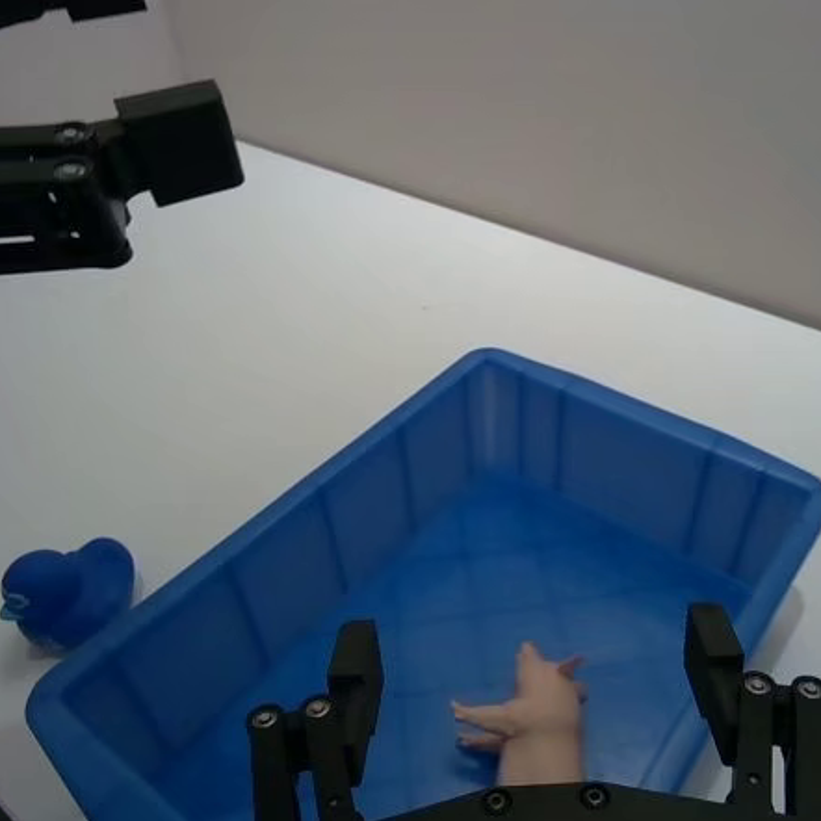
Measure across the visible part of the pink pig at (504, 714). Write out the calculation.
Actual span ≈ 4.6 cm
Edges: (454, 714), (580, 714)
Span in pixels = 580 - 454 = 126 px
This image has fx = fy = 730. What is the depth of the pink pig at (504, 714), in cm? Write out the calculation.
Distance = focal length · actual span / span in pixels = 730 · 4.6 / 126 = 26.7 cm
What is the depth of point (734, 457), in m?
0.307
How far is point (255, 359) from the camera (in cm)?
48.5
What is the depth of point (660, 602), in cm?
33.5
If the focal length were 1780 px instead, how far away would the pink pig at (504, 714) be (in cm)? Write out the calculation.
Distance = focal length · actual span / span in pixels = 1780 · 4.6 / 126 = 65.0 cm
